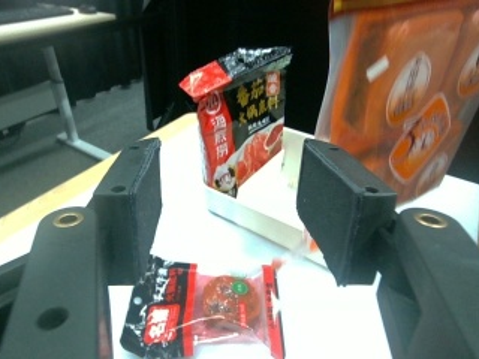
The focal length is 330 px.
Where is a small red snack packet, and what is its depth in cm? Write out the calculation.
Position in the image: (201, 310)
Endpoints: (129, 307), (276, 307)
Size in the image = 276 - 129 = 147 px
Real size: about 14.8 cm
Depth = focal length * real size / size in the image = 330 * 14.8 / 147 = 33.2 cm
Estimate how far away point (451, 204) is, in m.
0.474
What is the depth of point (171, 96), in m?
1.644
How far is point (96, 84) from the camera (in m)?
2.477
